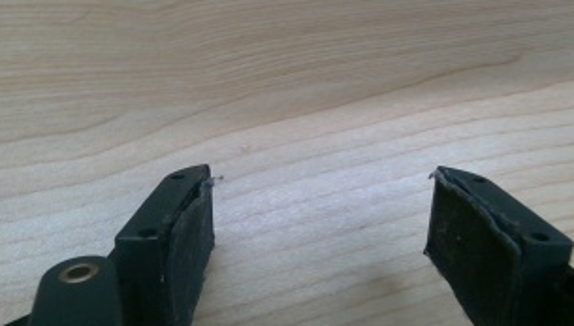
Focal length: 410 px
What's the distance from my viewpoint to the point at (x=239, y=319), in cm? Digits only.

10.3

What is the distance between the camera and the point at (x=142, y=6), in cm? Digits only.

15.7

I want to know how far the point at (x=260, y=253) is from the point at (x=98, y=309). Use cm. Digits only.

6.0

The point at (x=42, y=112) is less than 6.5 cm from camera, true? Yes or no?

No

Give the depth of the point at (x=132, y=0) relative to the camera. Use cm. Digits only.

15.8

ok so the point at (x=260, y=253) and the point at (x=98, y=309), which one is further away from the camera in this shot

point at (x=260, y=253)

